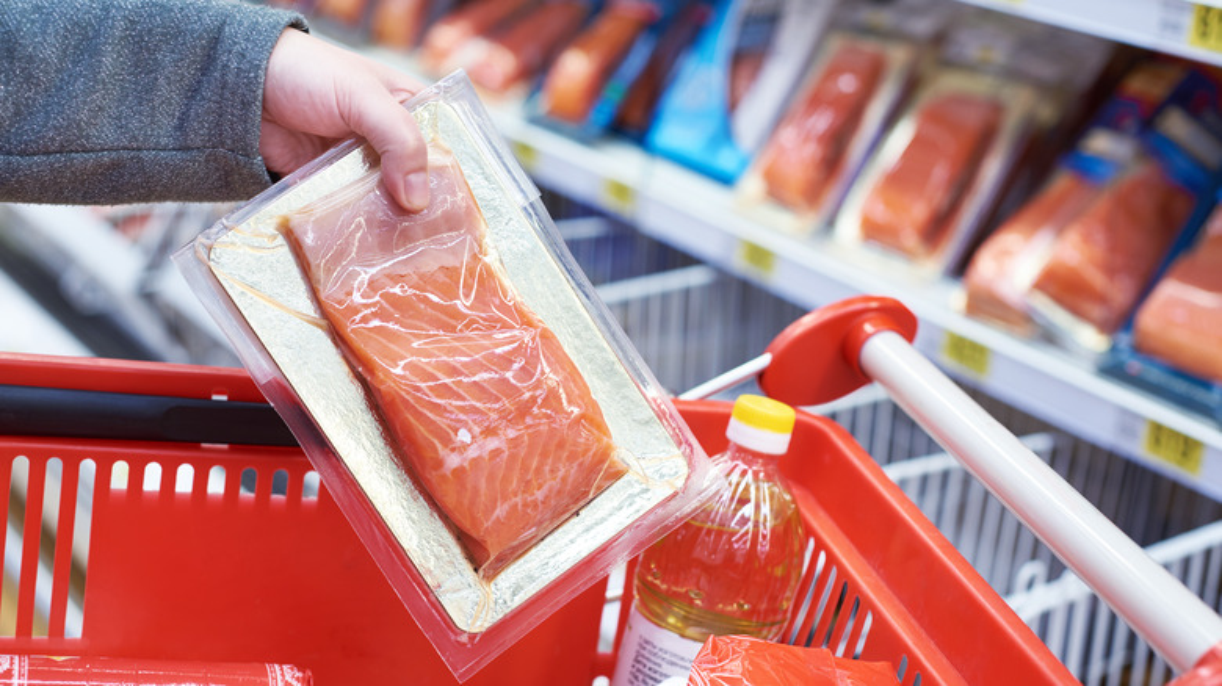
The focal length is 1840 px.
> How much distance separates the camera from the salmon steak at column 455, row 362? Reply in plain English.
Looks like 93.5 cm.
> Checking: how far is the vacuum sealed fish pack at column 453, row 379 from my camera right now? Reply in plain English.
Looks like 93.2 cm.
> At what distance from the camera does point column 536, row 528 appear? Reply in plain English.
Roughly 95.8 cm from the viewpoint.
